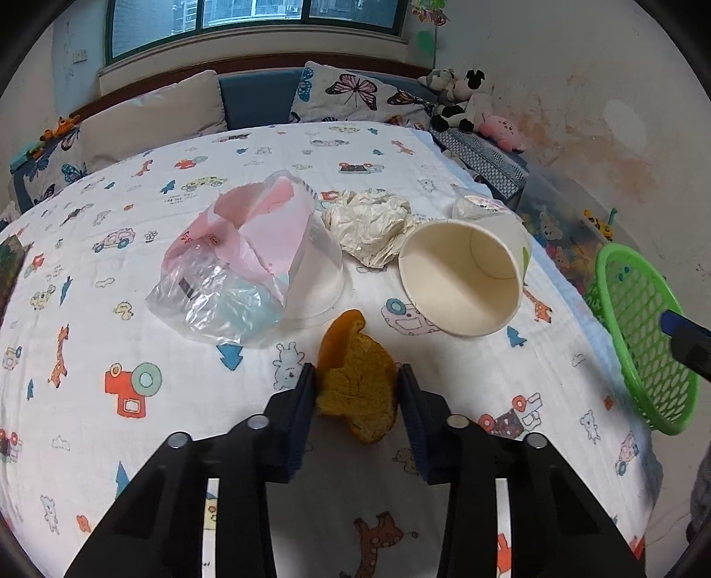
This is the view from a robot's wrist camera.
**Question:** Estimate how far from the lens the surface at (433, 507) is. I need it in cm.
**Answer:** About 9.9 cm from the camera.

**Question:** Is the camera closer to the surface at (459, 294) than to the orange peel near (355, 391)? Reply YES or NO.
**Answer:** NO.

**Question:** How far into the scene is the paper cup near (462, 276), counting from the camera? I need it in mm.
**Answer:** About 177 mm from the camera.

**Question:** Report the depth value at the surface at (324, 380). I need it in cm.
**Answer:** Close to 11.2 cm.

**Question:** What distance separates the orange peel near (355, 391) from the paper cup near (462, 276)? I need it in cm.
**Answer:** Roughly 11.4 cm in a straight line.

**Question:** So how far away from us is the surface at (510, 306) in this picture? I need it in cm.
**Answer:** The camera is 12.8 cm from the surface at (510, 306).

